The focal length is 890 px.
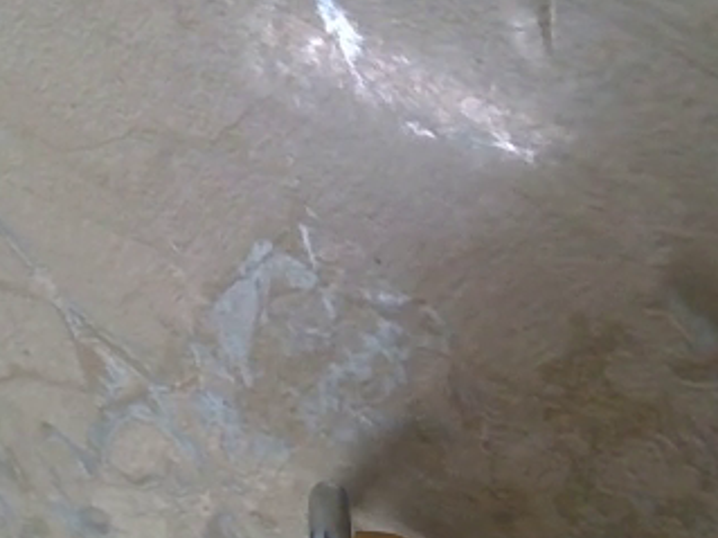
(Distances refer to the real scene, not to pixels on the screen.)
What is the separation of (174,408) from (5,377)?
35 mm

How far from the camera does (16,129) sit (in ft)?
0.347

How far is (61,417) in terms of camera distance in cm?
12.9

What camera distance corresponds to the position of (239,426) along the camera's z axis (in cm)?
10.9

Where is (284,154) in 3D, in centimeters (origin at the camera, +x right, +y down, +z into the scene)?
(-0.7, -1.1, 8.7)

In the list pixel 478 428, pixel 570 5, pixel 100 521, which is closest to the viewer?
pixel 570 5

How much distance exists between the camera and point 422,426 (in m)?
0.094

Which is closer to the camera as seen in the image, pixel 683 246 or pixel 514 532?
pixel 683 246

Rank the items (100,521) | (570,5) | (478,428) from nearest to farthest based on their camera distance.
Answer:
(570,5) → (478,428) → (100,521)

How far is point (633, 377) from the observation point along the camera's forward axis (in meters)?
0.079

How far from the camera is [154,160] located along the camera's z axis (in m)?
0.096

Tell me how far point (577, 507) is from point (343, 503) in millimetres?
27

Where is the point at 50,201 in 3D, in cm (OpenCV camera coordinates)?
(-3.8, -0.8, 10.9)

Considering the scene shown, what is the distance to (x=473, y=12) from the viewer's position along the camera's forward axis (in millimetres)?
71

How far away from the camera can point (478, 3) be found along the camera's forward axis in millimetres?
71

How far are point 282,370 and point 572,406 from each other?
0.034 meters

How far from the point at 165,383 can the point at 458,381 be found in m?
0.043

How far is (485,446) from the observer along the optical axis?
9.1cm

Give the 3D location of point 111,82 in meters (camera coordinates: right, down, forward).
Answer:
(-0.027, -0.020, 0.094)
